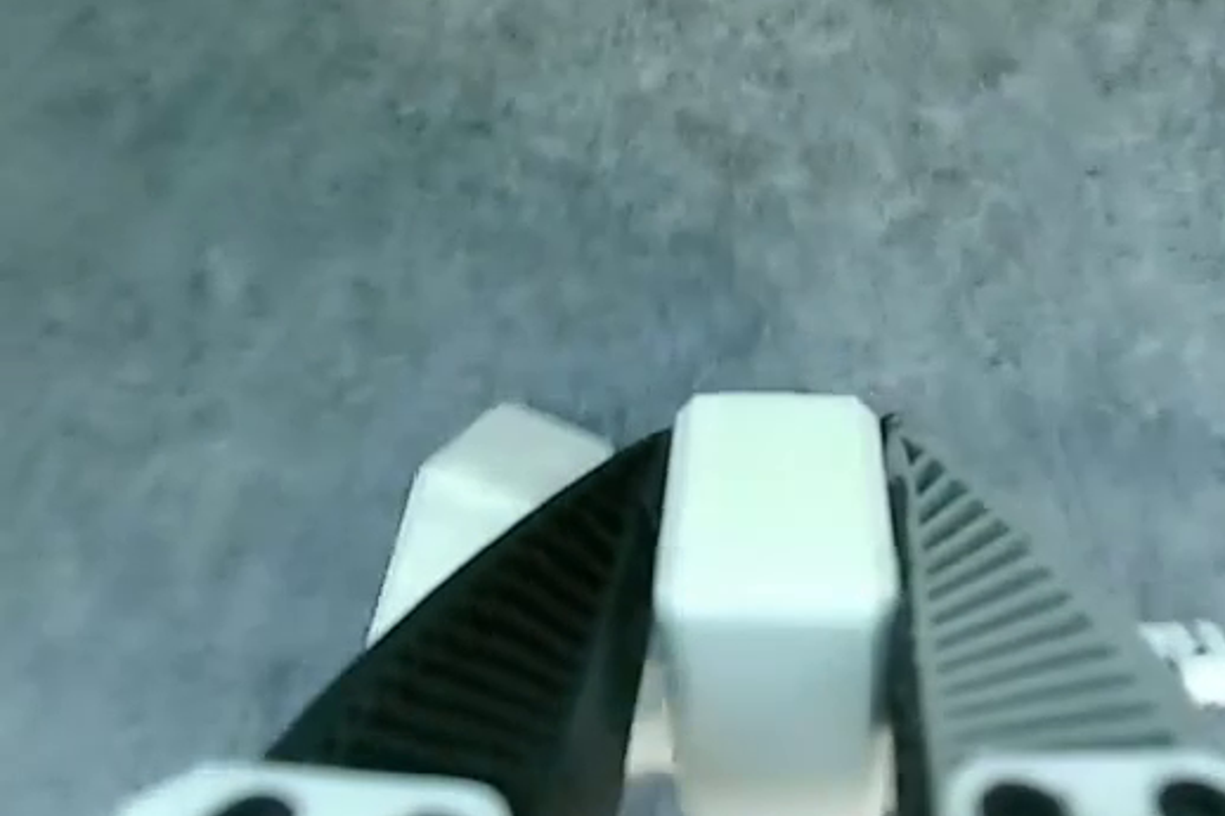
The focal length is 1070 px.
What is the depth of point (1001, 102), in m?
0.14
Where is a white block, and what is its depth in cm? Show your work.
Pixel: (774, 554)
Endpoints: (660, 639), (885, 639)
Span in the image = 885 - 660 = 225 px
Real span ≈ 2.2 cm
Distance = focal length * real span / span in the image = 1070 * 2.2 / 225 = 10.5 cm
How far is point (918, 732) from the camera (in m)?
0.09
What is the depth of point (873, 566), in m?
0.10
